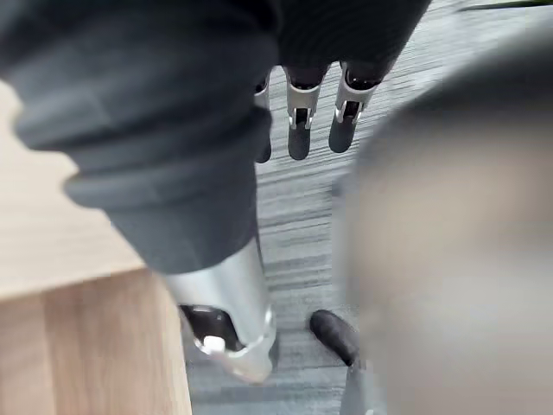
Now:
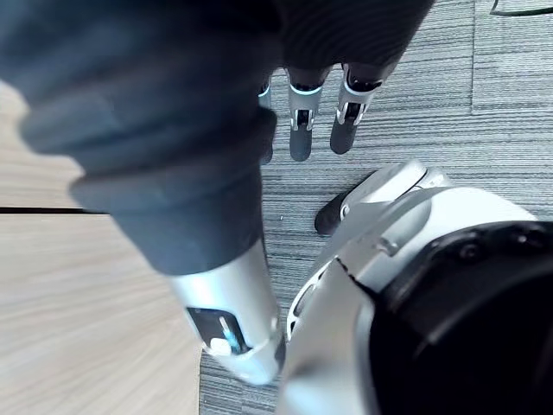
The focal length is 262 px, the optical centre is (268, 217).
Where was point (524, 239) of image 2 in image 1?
moved
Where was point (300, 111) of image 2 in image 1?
on the gripper
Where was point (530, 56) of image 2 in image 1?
hidden
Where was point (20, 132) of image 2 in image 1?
on the gripper
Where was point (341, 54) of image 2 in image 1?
on the gripper
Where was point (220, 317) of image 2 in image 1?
on the gripper
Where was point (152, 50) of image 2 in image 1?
on the gripper
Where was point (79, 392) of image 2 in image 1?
out of view
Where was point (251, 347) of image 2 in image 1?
on the gripper
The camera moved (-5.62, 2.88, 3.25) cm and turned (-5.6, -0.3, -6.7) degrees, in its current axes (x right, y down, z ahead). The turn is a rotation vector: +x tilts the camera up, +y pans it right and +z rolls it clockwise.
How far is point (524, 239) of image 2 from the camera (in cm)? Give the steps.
Match in image 1: it moved, so can't triangulate
Depth ≈ 8.6 cm
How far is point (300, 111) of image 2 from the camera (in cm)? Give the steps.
Match in image 1: it moves with the camera, so can't triangulate
Depth ≈ 17.0 cm
